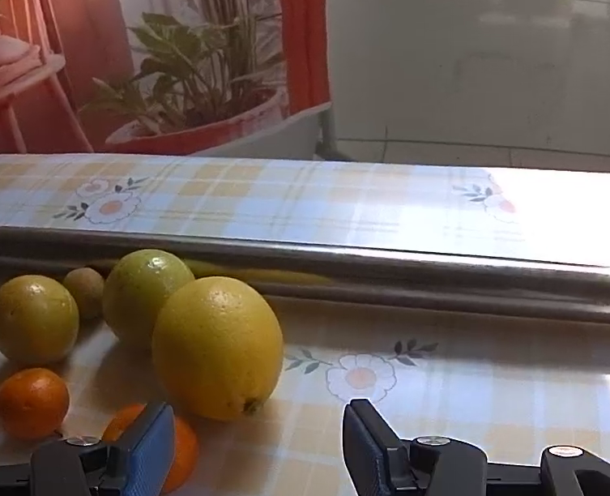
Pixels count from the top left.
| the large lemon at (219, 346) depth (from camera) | 226 millimetres |
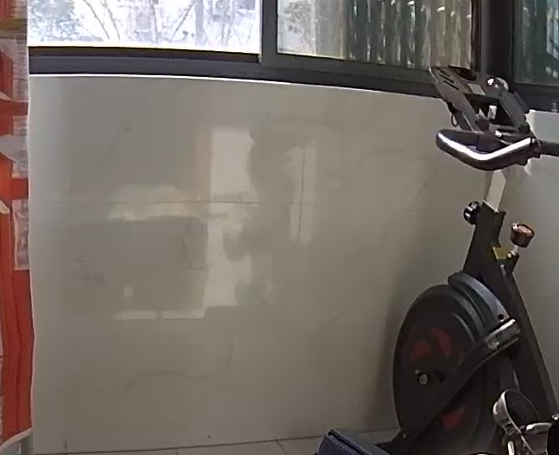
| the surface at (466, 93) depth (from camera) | 1437 millimetres |
